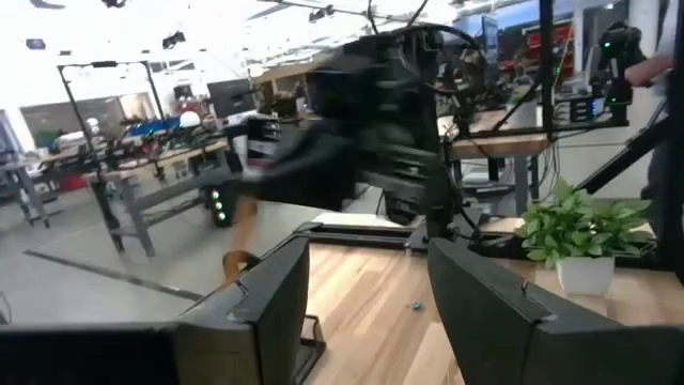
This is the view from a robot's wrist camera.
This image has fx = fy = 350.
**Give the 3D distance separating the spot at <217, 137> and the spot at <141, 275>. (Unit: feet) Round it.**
6

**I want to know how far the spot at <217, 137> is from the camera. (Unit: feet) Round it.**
13

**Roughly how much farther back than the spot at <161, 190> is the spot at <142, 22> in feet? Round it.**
2

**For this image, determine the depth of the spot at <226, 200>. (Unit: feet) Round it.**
12

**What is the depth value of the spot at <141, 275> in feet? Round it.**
9

